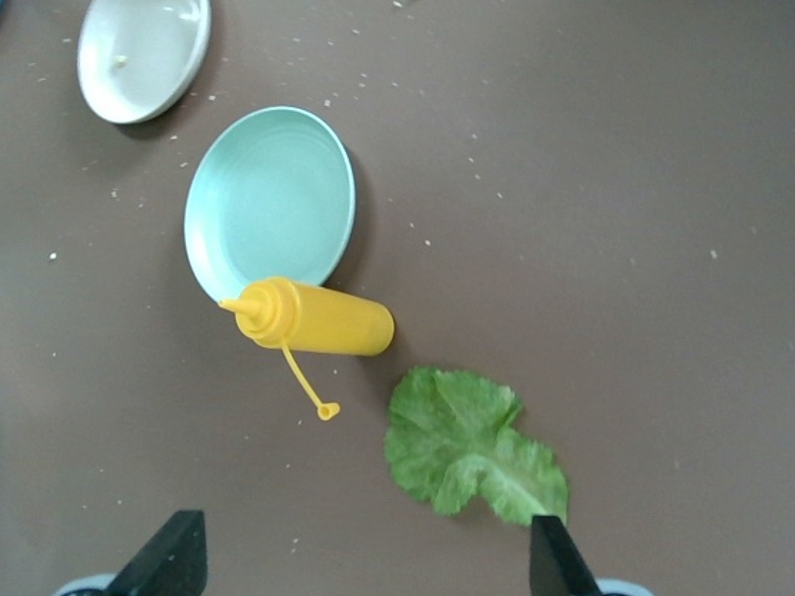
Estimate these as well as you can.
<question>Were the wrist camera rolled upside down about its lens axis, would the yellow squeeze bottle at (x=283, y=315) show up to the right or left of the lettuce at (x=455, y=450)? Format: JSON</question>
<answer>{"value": "right"}</answer>
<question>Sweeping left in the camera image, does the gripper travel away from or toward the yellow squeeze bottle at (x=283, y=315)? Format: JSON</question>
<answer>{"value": "toward"}</answer>
